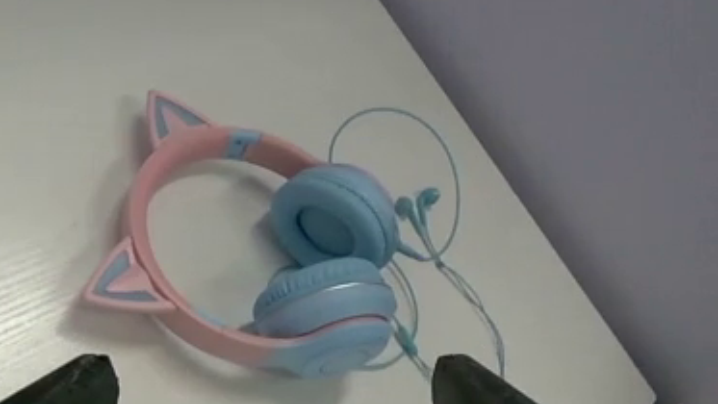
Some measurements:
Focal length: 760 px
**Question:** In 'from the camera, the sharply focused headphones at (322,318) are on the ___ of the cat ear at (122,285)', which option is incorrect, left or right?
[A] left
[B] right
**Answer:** [A] left

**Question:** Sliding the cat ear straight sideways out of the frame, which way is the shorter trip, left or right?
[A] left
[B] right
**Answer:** [A] left

